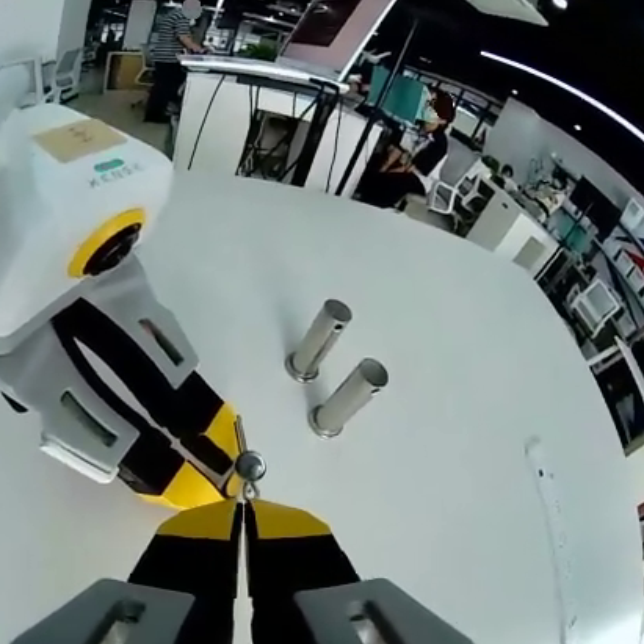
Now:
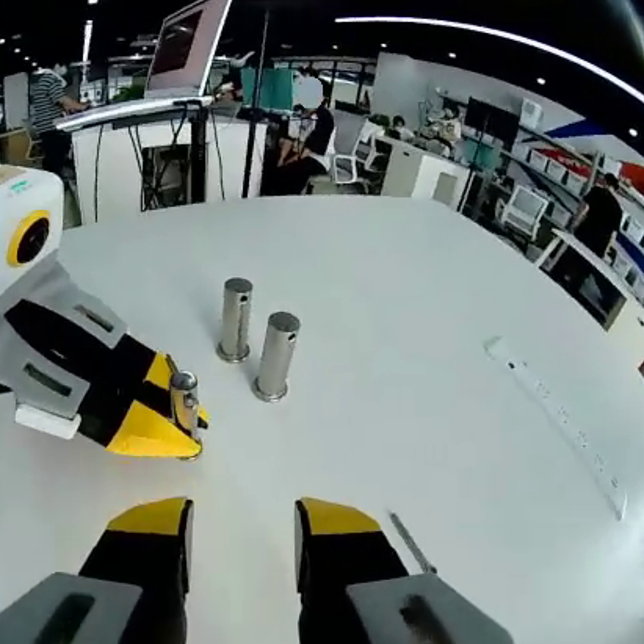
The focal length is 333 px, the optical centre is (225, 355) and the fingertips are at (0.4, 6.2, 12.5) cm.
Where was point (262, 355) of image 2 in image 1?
[336, 391]
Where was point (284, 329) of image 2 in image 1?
[372, 381]
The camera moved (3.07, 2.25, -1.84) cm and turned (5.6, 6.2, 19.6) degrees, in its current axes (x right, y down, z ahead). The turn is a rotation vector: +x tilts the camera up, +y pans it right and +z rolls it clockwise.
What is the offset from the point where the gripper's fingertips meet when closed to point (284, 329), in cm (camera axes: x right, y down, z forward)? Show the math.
Match in image 1: (372, 381)
Lens distortion: too large to triangulate
Depth by eye ≈ 19.4 cm
Right of the camera = (x − centre x) × depth ÷ focal length = (284 − 225) × 19.4 ÷ 333 = 3.4 cm
Down from the camera = (y − centre y) × depth ÷ focal length = (329 − 355) × 19.4 ÷ 333 = -1.5 cm
Offset = (right, down, depth) − fingertips = (3.4, -1.5, 19.4) − (0.4, 6.2, 12.5) = (3.0, -7.7, 6.9) cm
Is that point where the fingertips would close? no
